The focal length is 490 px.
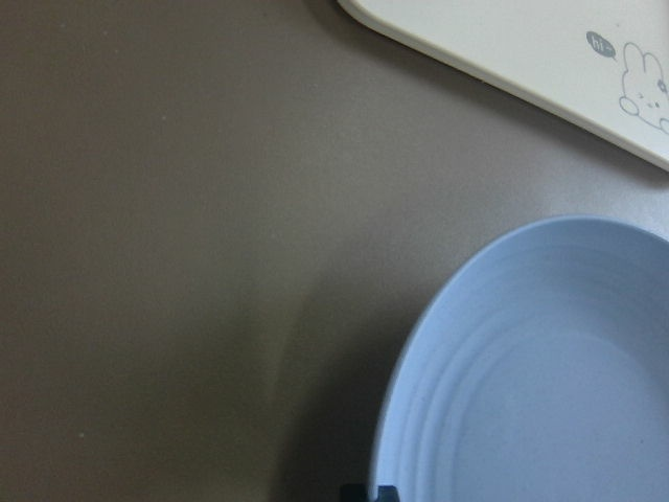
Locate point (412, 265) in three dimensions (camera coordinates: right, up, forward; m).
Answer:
(0.034, -0.005, 0.216)

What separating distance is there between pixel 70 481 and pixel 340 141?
15.9 centimetres

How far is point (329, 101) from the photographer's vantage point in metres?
0.216

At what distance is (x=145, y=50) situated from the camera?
0.184 meters

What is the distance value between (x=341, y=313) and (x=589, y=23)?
0.268 m

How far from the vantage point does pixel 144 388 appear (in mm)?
158

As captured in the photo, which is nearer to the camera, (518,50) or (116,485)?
(116,485)

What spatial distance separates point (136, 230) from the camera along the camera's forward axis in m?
0.168

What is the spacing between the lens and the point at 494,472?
19.1 cm

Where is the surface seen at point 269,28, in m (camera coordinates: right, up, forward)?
(-0.028, 0.097, 0.210)

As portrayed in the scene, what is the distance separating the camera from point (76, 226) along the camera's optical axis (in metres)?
0.160

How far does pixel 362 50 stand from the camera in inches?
9.05

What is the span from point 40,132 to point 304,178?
95 millimetres

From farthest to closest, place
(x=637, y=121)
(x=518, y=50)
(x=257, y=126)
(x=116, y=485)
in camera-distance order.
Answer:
(x=637, y=121), (x=518, y=50), (x=257, y=126), (x=116, y=485)

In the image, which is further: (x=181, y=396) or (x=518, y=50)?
(x=518, y=50)

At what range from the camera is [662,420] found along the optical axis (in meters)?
0.231

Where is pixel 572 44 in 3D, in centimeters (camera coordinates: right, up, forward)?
(14.8, 13.1, 30.3)

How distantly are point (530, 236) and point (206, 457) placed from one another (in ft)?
0.471

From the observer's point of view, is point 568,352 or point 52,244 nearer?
point 52,244

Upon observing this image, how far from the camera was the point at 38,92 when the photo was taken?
6.45 inches

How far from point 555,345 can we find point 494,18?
0.185 m

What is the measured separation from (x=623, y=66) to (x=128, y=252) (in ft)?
1.089

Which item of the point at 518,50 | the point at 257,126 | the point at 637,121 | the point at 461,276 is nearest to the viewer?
the point at 461,276
